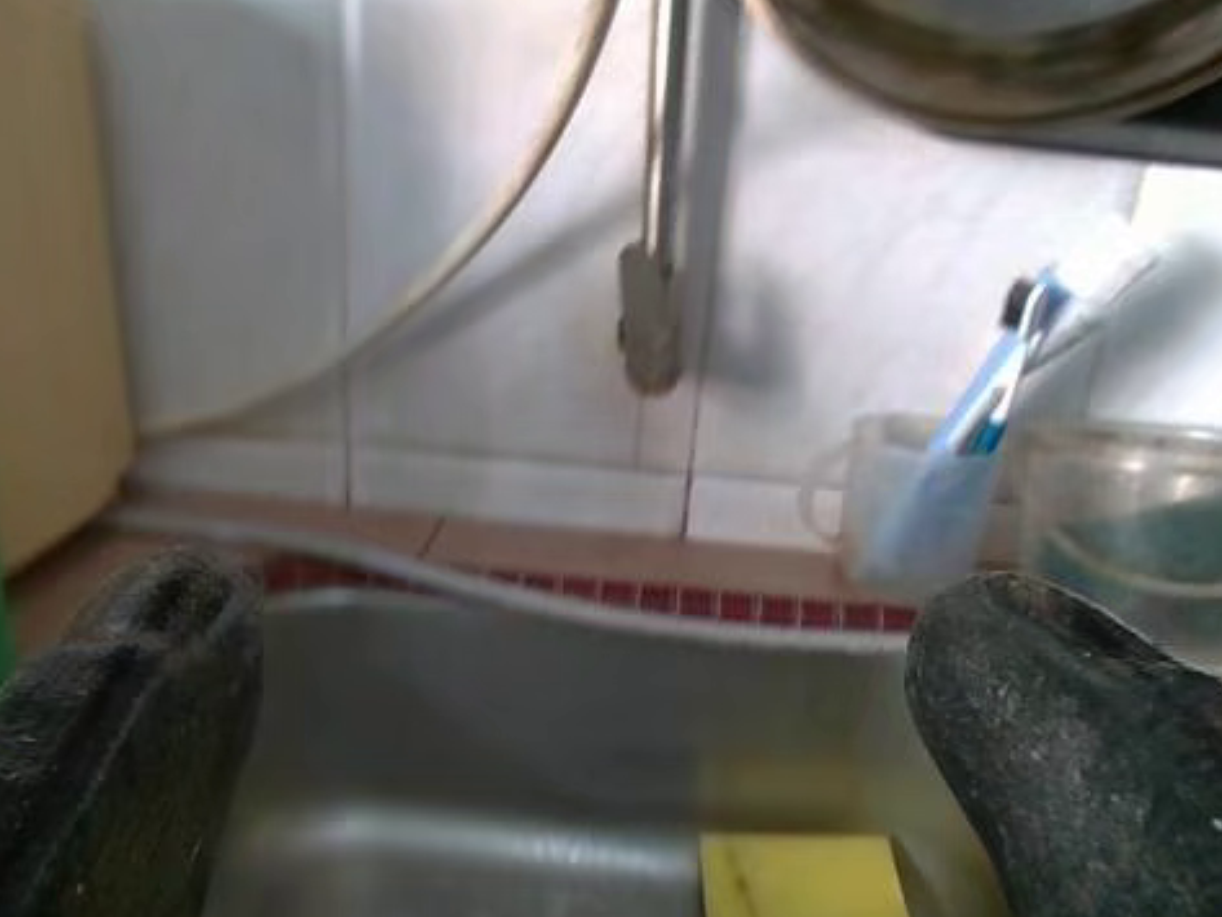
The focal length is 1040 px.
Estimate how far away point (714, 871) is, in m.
0.500
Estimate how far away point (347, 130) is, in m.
0.509
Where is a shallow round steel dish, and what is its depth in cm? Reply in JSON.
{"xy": [985, 21], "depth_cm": 39.7}
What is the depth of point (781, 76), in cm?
47.5
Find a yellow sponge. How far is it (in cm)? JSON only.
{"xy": [802, 905], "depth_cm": 48.2}
